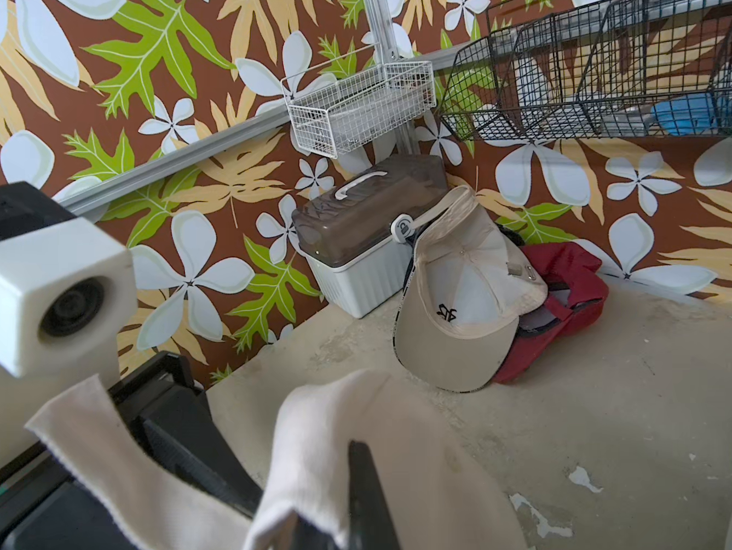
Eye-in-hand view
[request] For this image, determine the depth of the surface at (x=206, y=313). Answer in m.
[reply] I'd estimate 0.756 m.
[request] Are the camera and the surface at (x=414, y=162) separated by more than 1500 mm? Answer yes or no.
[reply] No.
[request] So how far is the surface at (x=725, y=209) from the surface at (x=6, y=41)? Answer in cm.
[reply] I get 102.5 cm.
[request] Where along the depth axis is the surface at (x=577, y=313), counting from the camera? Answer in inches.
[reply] It's roughly 20.3 in from the lens.
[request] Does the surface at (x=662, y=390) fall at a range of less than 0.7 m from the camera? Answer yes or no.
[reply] Yes.
